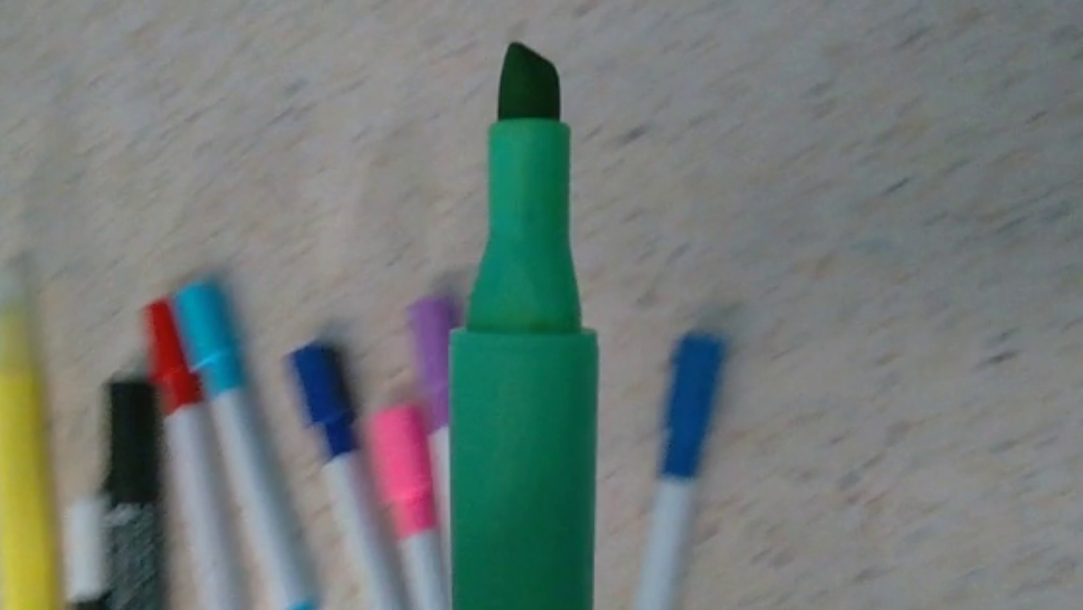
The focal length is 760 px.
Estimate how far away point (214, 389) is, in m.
0.227
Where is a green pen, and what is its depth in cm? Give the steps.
Position in the image: (524, 360)
Opposite edges: (453, 452), (595, 452)
Size in pixels = 595 - 453 = 142 px
Real size: about 1.4 cm
Depth = focal length * real size / size in pixels = 760 * 1.4 / 142 = 7.5 cm
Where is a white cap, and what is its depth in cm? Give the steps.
Position in the image: (83, 514)
Opposite edges: (84, 497), (84, 599)
Size in pixels = 599 - 497 = 102 px
Real size: about 3.2 cm
Depth = focal length * real size / size in pixels = 760 * 3.2 / 102 = 23.8 cm
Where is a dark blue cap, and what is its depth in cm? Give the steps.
Position in the image: (318, 370)
Opposite edges: (309, 344), (342, 453)
Size in pixels = sqrt((342 - 309)^2 + (453 - 344)^2) = 114 px
Real size: about 3.2 cm
Depth = focal length * real size / size in pixels = 760 * 3.2 / 114 = 21.3 cm
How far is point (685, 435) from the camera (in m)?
0.180
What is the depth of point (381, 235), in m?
0.220
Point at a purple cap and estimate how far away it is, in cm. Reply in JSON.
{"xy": [433, 316], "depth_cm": 20.0}
